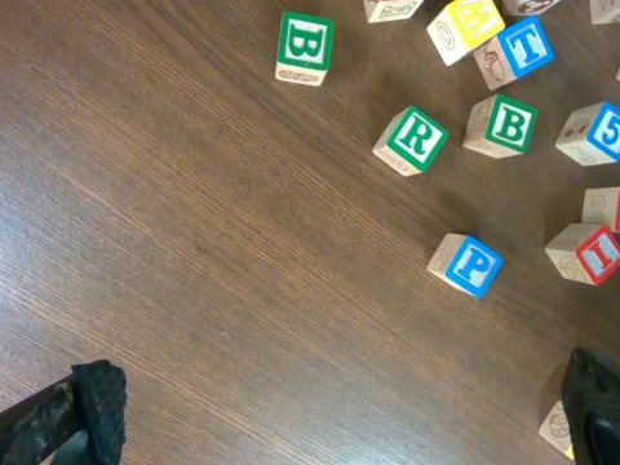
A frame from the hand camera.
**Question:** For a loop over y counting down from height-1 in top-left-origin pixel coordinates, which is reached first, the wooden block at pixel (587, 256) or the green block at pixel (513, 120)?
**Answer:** the wooden block

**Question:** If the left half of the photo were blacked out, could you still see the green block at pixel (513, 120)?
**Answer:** yes

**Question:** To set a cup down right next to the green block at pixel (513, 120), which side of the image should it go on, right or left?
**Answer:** right

